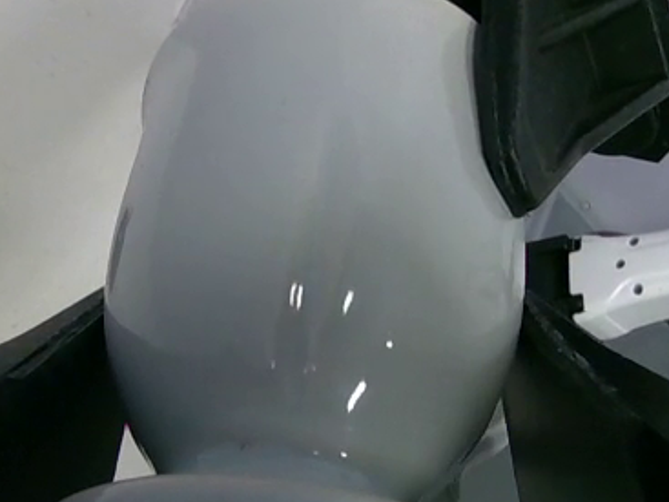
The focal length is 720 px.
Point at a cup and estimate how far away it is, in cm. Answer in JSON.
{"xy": [316, 271], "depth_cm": 9.7}
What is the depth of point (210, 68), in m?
0.11
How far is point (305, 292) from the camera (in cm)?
9.6
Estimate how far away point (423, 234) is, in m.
0.10
